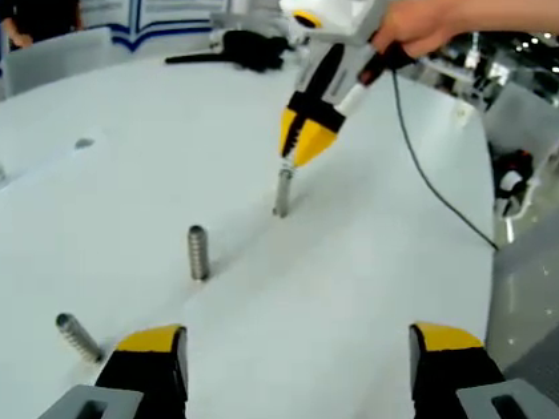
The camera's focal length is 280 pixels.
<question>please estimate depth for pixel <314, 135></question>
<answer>9.6 in</answer>
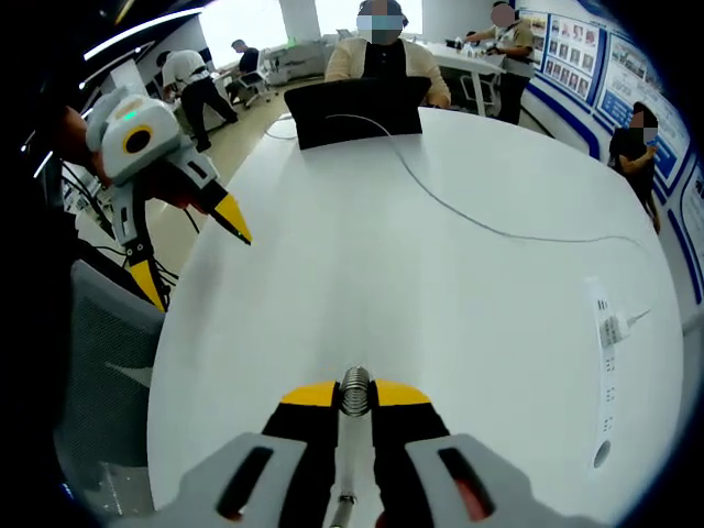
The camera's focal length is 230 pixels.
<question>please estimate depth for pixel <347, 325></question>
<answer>8.3 in</answer>
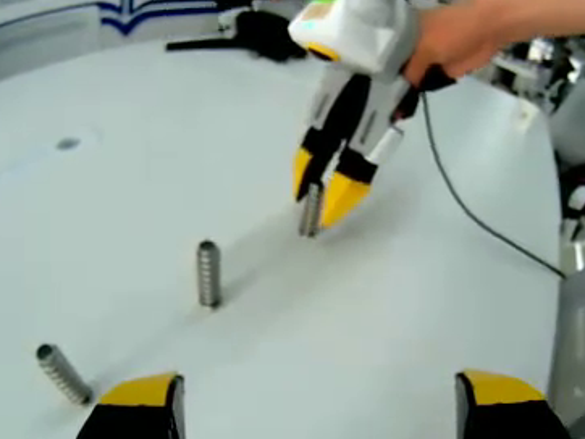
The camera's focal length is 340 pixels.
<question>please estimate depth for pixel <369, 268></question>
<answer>11.6 in</answer>
